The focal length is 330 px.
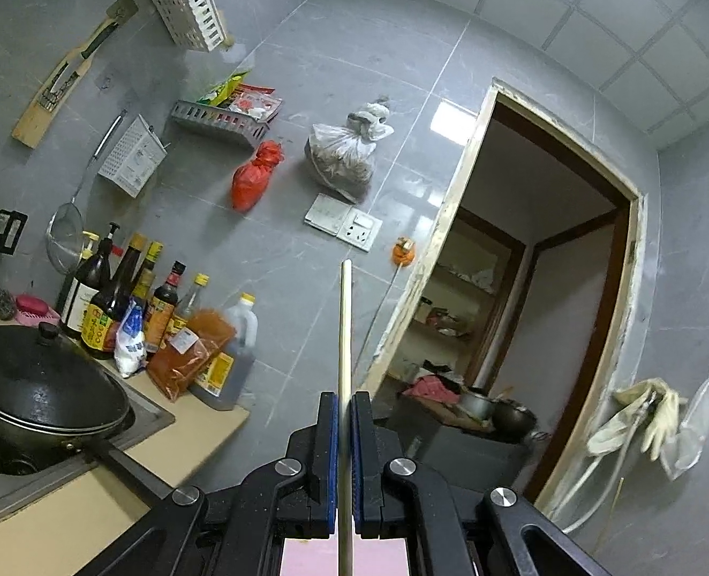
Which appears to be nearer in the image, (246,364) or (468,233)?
(246,364)

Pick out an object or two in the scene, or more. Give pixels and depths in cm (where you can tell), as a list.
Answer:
- pale wooden chopstick (345, 331)
- white perforated holder (185, 5)
- open doorway (525, 305): 187.7 cm
- grey rack (217, 119): 68.4 cm

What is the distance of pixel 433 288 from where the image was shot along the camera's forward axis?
7.133ft

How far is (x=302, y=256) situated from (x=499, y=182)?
5.119 ft

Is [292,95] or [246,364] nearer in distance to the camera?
[246,364]

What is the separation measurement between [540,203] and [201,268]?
1841 millimetres

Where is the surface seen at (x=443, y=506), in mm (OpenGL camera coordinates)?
(21, -48, -59)

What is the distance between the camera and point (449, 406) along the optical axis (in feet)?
4.505

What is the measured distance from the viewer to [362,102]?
32.83 inches

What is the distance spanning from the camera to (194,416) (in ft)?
1.758

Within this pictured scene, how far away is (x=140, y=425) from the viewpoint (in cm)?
39.2

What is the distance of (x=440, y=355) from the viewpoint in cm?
211.0

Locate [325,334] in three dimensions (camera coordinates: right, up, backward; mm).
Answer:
(-67, -107, -753)

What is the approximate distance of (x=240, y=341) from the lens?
0.652 meters

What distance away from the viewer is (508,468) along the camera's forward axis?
1.116 metres

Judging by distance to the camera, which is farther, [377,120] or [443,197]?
[443,197]

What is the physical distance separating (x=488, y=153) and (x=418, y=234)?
1.199 meters

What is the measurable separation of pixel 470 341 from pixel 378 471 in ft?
7.241
